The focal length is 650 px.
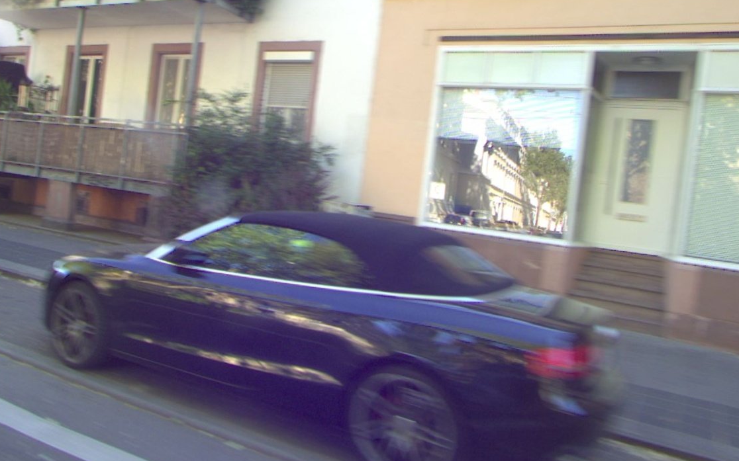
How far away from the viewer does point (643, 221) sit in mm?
10101

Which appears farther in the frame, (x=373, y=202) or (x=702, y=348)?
(x=373, y=202)

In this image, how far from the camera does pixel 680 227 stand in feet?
32.1

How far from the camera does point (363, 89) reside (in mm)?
10833

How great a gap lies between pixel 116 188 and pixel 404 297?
28.9ft

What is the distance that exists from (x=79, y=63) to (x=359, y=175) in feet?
19.4

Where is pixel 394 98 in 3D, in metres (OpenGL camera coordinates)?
(0.38, 2.05, -10.60)

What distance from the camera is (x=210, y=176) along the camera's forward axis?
1041 centimetres

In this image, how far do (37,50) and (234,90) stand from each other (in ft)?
19.7

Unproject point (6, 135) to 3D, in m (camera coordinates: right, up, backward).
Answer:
(-7.42, 1.87, -12.53)

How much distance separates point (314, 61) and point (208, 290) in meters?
7.65

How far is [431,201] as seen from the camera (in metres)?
10.5

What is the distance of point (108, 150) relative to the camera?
37.2 ft

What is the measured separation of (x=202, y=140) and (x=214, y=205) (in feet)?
3.57

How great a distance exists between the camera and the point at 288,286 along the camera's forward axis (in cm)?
425

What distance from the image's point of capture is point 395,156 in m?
10.6

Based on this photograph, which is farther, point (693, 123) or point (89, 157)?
point (89, 157)

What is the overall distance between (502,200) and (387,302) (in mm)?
7316

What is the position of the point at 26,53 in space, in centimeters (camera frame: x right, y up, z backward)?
(-813, 405, -1454)

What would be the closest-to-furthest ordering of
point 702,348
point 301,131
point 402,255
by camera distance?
1. point 402,255
2. point 702,348
3. point 301,131

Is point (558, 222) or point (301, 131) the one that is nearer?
point (558, 222)

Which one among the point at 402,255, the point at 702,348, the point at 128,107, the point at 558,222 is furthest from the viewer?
the point at 128,107

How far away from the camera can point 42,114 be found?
14.0m
